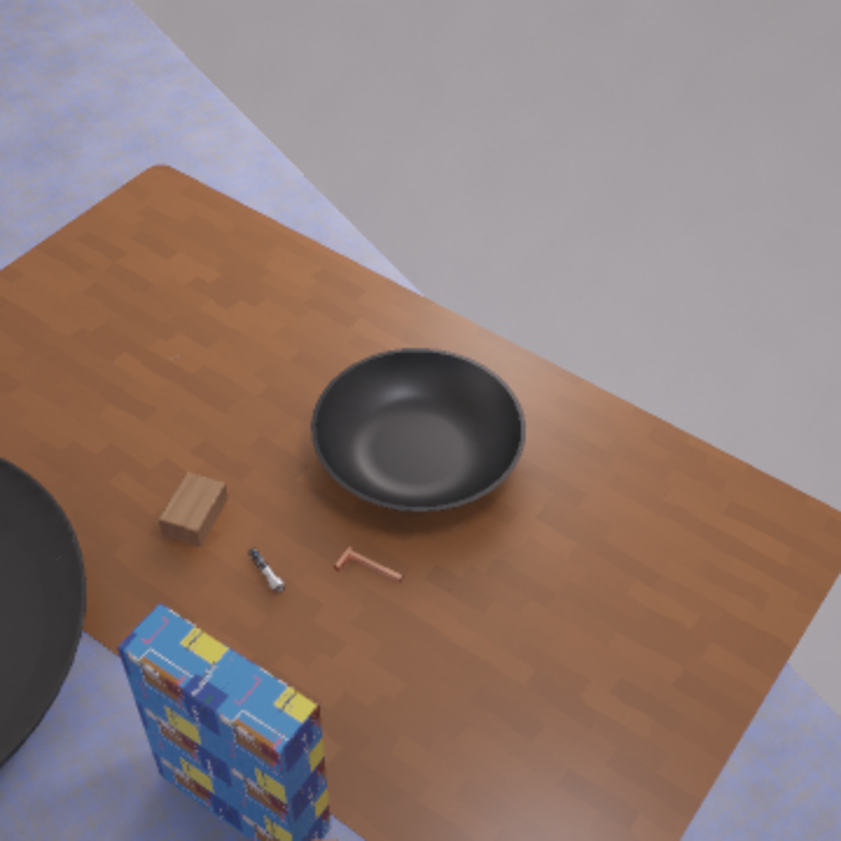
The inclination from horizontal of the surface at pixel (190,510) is 1°.
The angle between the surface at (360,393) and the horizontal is 41°.
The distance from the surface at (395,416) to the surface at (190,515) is 15.3 centimeters.
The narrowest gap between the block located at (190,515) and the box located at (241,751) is 12.2 centimeters.
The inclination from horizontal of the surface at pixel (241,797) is 90°.
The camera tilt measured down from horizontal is 49°.
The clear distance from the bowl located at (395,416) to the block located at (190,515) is 5.8 centimeters.
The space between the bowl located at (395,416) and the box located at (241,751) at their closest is 16.4 centimeters.
